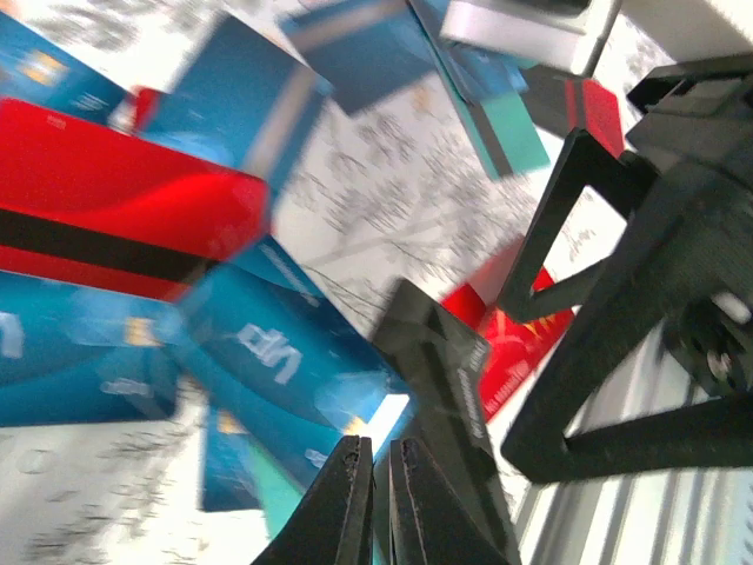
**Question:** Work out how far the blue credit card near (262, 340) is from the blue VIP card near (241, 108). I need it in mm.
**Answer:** 93 millimeters

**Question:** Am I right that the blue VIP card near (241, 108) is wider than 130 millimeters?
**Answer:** no

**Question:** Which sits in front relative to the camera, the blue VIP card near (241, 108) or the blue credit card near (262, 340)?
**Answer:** the blue credit card

